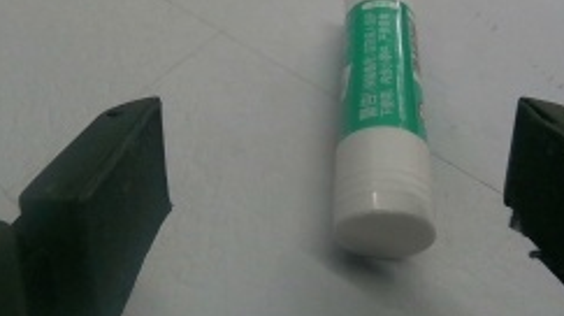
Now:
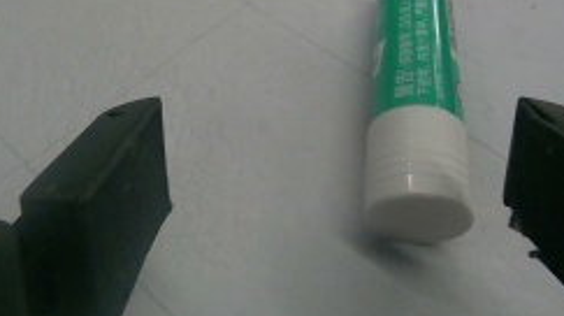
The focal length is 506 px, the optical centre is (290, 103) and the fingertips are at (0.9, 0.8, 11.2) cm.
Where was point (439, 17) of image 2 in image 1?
[402, 41]
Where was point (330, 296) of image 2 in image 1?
[302, 312]
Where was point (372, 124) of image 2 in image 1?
[340, 145]
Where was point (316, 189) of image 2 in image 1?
[288, 209]
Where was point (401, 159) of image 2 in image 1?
[366, 178]
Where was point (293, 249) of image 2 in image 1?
[266, 268]
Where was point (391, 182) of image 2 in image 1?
[357, 200]
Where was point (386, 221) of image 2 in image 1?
[353, 238]
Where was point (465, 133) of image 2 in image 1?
[428, 152]
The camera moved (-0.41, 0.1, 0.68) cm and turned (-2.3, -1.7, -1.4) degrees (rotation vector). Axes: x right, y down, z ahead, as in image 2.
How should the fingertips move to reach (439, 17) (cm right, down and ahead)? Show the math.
Same point in image 1: (402, 41)
Lens distortion: small
With the camera's turn undone = (402, 41) rotated by (2.3, 1.7, 1.4) degrees = (420, 23)
Disparity in x = 420 - 439 = -19 px
Pixels from centre = 420 - 290 = 130 px
Depth = (focal length × move right - pixels from centre × move ahead) / disparity = (506 × (-0.41) - 130 × 0.68) / (-19) = (-207.46 - 88.4) / (-19) = -295.86 / (-19) = 15.6 cm
Right of the camera = (x - centre x) × depth / focal length = (439 - 290) × 15.6 / 506 = 4.6 cm
Down from the camera = (y - centre y) × depth / focal length = (17 - 103) × 15.6 / 506 = -2.7 cm
Offset = (right, down, depth) - fingertips = (4.6, -2.7, 15.6) - (0.9, 0.8, 11.2) = (3.7, -3.5, 4.4) cm
Between the fingers? no
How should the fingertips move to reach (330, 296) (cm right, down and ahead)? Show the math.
Same point in image 1: (302, 312)
Lens distortion: small
With the camera's turn undone = (302, 312) rotated by (2.3, 1.7, 1.4) degrees = (312, 289)
Disparity in x = 312 - 330 = -18 px
Pixels from centre = 312 - 290 = 22 px
Depth = (focal length × move right - pixels from centre × move ahead) / disparity = (506 × (-0.41) - 22 × 0.68) / (-18) = (-207.46 - 14.96) / (-18) = -222.42 / (-18) = 12.4 cm
Right of the camera = (x - centre x) × depth / focal length = (330 - 290) × 12.4 / 506 = 1.0 cm
Down from the camera = (y - centre y) × depth / focal length = (296 - 103) × 12.4 / 506 = 4.7 cm
Offset = (right, down, depth) - fingertips = (1.0, 4.7, 12.4) - (0.9, 0.8, 11.2) = (0.1, 3.9, 1.2) cm
Between the fingers? no
